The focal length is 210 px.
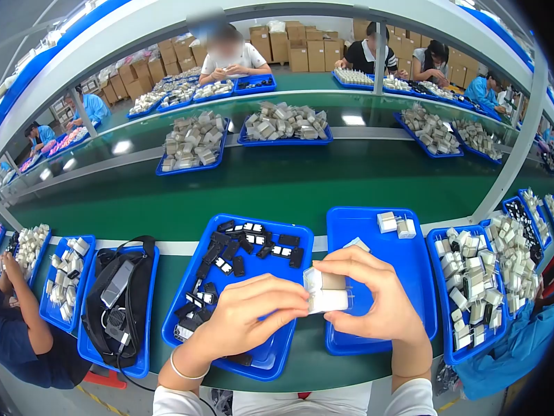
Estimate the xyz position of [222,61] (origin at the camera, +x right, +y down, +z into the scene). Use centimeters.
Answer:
(-36.2, -105.1, 122.7)

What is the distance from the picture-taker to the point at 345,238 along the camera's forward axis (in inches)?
17.67

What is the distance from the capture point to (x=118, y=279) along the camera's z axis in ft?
1.212

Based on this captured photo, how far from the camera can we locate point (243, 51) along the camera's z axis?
1.239m

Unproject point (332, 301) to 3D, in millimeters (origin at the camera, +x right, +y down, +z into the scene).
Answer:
(58, 95, 198)

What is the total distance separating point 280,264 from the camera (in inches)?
17.41

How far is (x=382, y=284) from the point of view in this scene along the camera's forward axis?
0.170 m

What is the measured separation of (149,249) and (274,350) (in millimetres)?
368

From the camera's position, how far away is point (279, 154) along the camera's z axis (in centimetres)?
77.1

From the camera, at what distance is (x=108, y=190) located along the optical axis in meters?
0.767

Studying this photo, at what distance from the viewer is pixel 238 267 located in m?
0.442

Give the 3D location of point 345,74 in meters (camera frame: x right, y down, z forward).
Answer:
(0.451, -0.822, 1.091)

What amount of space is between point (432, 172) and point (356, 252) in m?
0.670

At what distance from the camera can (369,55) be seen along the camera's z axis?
1.174 m

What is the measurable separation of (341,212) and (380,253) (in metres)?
0.136
